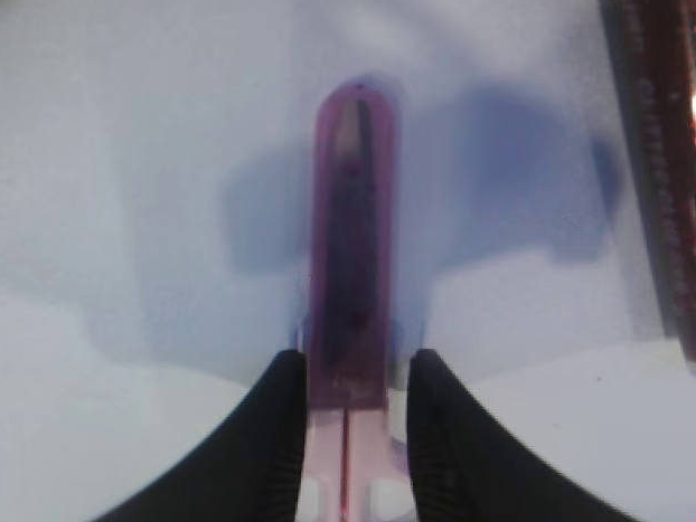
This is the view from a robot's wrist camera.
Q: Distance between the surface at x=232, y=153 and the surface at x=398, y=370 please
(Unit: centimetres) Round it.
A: 6
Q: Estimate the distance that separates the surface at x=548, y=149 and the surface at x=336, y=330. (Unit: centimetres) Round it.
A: 6
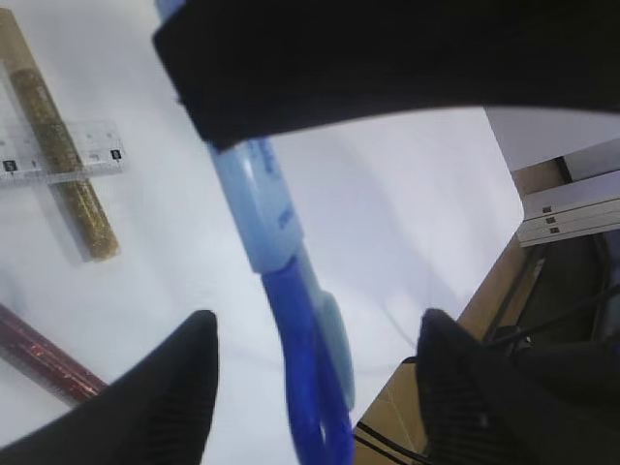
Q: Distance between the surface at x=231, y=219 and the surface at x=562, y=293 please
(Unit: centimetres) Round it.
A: 313
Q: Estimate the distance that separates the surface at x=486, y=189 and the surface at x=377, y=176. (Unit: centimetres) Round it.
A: 26
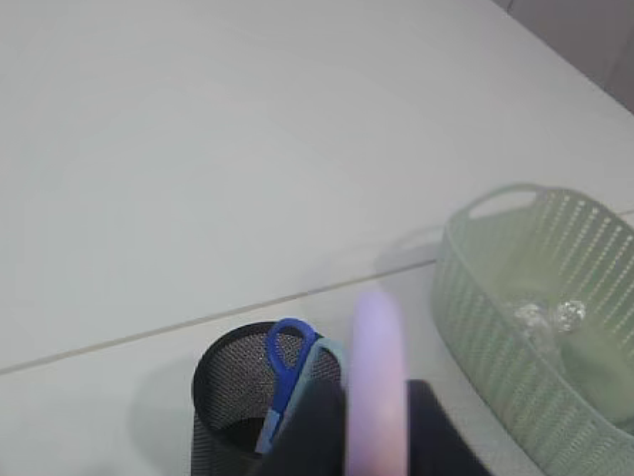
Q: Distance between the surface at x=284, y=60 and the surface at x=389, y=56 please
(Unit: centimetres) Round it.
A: 14
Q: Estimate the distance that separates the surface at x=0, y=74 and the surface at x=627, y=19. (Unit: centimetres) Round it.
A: 119
